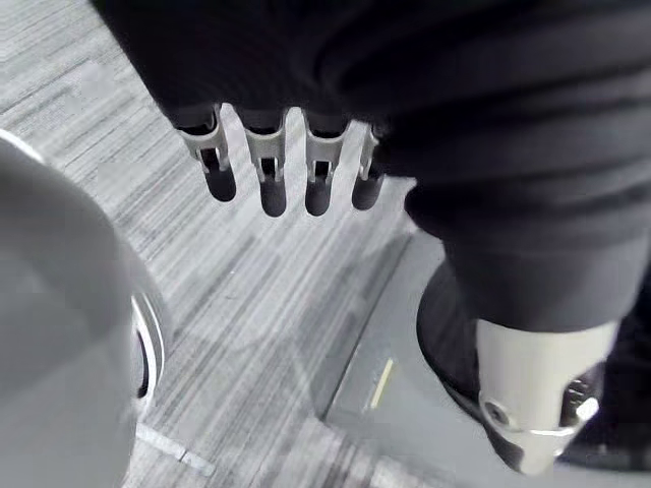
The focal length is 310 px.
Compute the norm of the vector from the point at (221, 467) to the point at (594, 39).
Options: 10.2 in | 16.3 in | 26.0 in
26.0 in
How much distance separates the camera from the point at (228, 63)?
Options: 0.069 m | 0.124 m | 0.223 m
0.069 m
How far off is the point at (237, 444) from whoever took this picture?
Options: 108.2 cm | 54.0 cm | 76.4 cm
54.0 cm
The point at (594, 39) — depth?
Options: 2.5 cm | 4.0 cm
4.0 cm
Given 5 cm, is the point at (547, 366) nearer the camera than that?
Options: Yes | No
No
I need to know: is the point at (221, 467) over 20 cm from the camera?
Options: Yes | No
Yes
